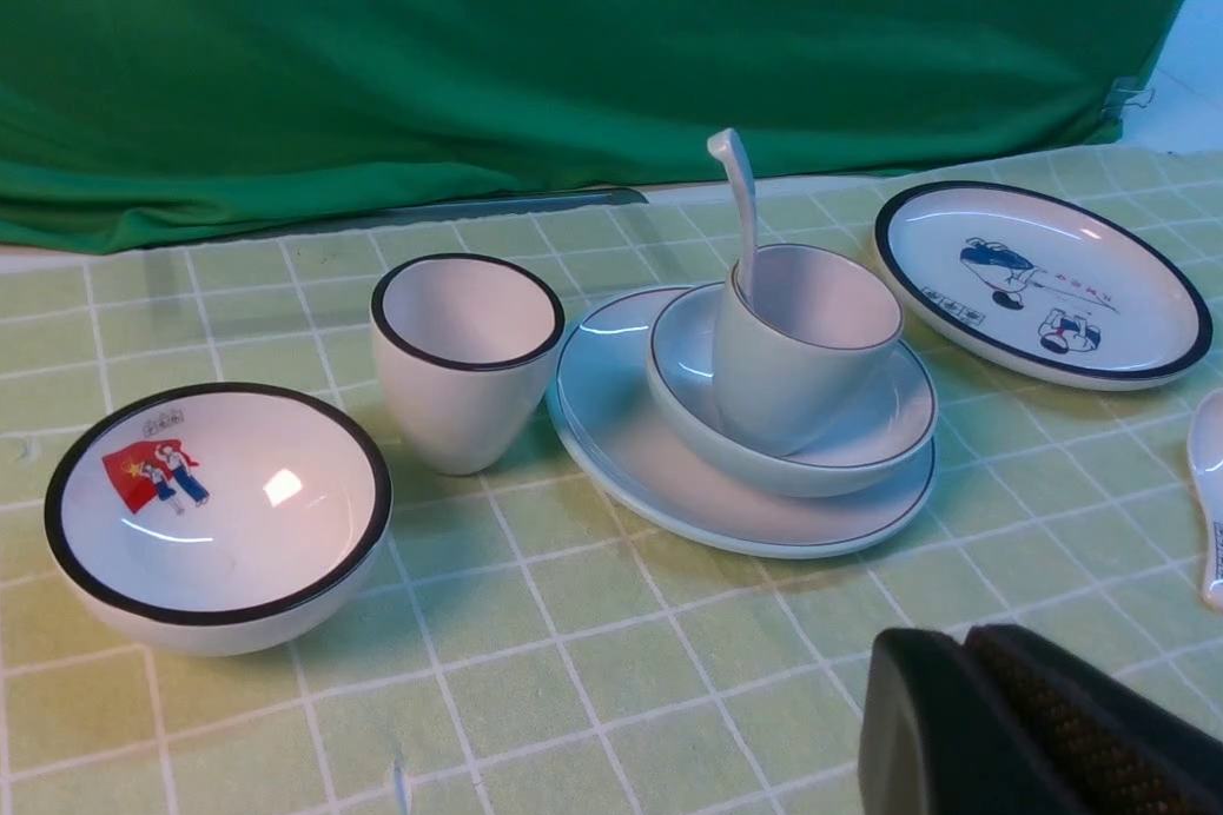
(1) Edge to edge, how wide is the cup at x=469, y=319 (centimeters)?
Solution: That'd be about 6.8 centimeters.
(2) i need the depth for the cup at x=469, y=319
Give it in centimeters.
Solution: Its depth is about 44.8 centimeters.
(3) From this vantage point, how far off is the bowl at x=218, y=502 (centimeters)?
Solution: Close to 40.9 centimeters.
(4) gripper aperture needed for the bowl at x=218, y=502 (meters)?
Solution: I'd say 0.110 meters.
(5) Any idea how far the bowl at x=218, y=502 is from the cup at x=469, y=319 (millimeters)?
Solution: roughly 126 millimeters
